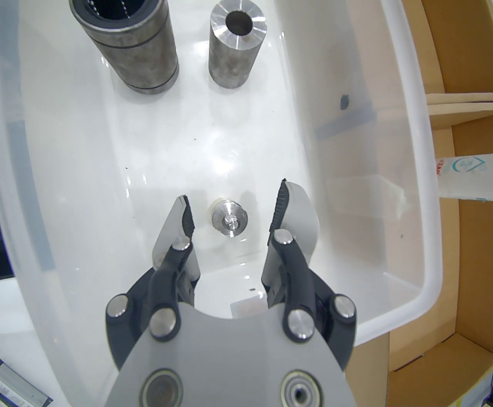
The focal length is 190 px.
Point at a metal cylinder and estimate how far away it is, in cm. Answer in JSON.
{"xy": [238, 23], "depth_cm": 11.9}
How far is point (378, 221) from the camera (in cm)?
12.2
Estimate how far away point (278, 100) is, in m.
0.17
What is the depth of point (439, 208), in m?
0.09
